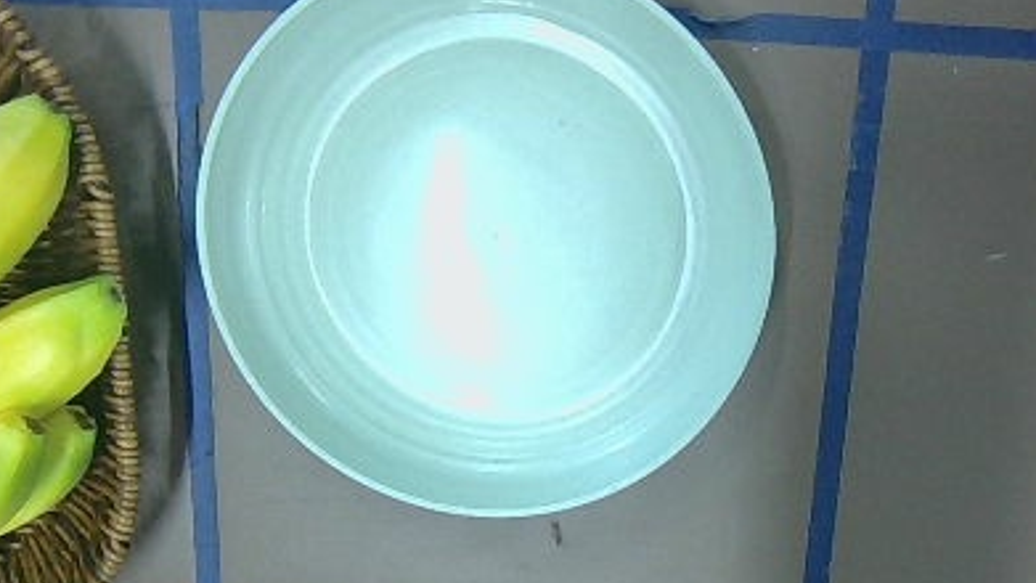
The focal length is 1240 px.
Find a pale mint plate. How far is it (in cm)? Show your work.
Position in the image: (491, 221)
Edges: (197, 229), (772, 229)
Size in the image = 772 - 197 = 575 px
True size ≈ 19.6 cm
Distance = focal length · true size / size in the image = 1240 · 19.6 / 575 = 42.3 cm
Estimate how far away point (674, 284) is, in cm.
44.0
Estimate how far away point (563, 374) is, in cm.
45.3
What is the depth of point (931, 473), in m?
0.469
